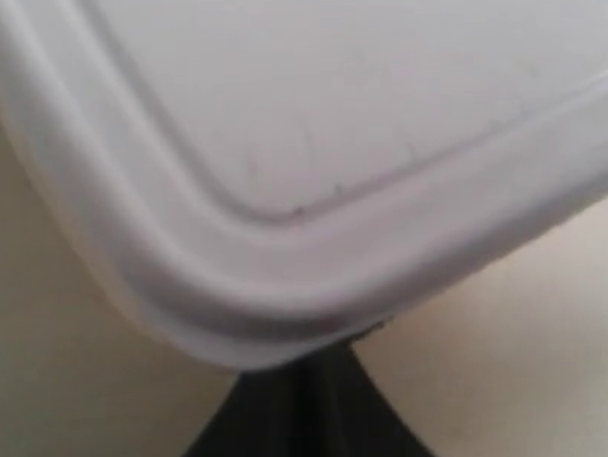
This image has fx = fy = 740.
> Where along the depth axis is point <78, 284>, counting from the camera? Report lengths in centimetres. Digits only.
14.8
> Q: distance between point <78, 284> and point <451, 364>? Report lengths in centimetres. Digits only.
8.3
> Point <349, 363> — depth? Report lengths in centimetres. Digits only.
10.4
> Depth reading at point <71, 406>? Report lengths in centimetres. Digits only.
14.1
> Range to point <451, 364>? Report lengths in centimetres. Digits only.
16.8
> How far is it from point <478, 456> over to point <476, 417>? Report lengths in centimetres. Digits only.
0.8
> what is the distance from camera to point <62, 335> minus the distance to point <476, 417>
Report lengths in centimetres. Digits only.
-2.2
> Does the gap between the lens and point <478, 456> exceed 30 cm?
no
